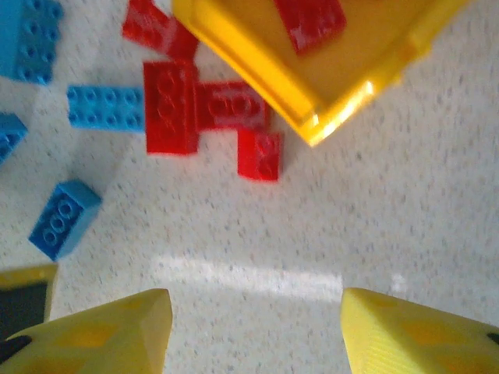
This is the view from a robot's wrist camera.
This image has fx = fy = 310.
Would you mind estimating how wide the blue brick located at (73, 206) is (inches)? 1.4 in
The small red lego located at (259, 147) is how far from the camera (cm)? 19.1 cm
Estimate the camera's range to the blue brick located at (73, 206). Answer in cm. 24.2 cm
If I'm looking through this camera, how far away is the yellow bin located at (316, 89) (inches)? 6.7 in
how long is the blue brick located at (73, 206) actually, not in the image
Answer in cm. 6.8 cm
